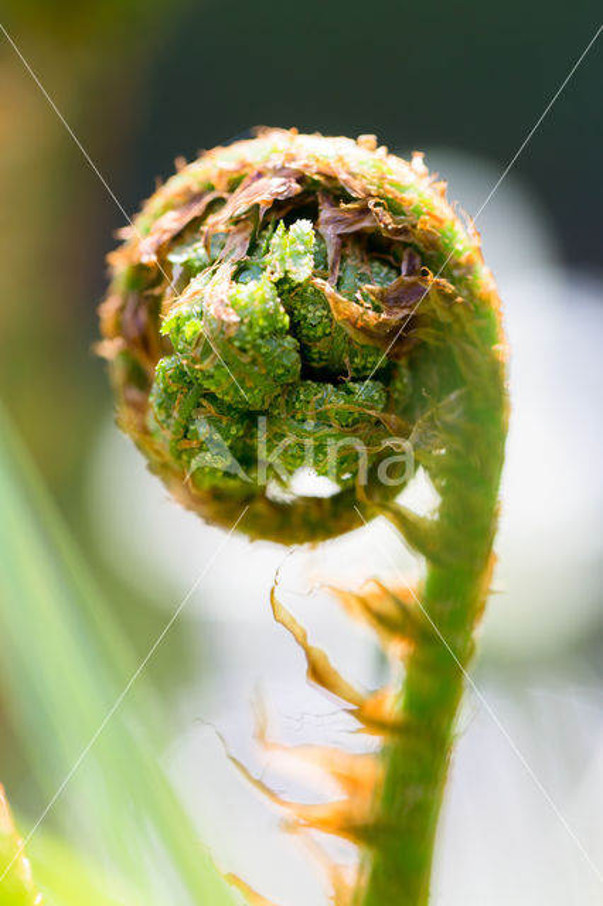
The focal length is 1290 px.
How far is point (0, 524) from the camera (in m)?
0.103
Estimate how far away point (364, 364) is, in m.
0.098
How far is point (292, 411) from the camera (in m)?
0.098
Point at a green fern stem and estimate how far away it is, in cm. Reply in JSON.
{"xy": [442, 630], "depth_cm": 9.3}
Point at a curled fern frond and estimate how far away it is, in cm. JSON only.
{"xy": [344, 395], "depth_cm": 9.7}
